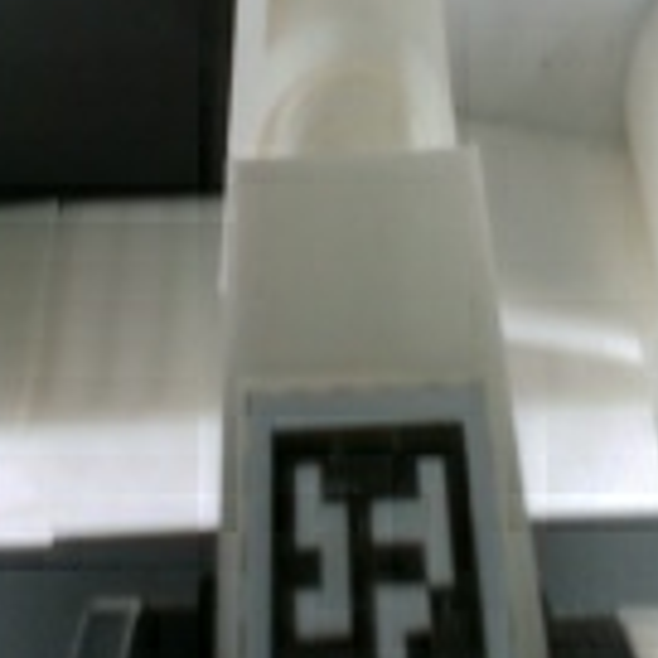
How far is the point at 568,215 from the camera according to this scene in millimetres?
147

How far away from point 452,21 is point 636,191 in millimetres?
43

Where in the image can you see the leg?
(365, 520)

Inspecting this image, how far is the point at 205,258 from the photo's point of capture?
0.499ft

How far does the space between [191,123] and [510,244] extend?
0.062 m

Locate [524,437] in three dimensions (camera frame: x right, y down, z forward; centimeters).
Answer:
(3.7, 1.1, 14.5)

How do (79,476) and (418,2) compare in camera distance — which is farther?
(79,476)

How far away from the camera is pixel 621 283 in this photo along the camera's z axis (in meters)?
0.141

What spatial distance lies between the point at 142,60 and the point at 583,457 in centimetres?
9.3

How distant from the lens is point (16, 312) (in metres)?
0.148

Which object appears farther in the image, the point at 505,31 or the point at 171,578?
the point at 171,578

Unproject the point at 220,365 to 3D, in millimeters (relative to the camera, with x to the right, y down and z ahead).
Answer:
(-21, 4, 144)

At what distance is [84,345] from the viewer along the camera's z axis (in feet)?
0.477

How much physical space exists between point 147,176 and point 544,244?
7.8 cm

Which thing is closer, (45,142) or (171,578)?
(45,142)

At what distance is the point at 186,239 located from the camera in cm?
15.3

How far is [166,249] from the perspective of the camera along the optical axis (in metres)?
0.153

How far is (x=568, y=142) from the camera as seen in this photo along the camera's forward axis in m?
0.150
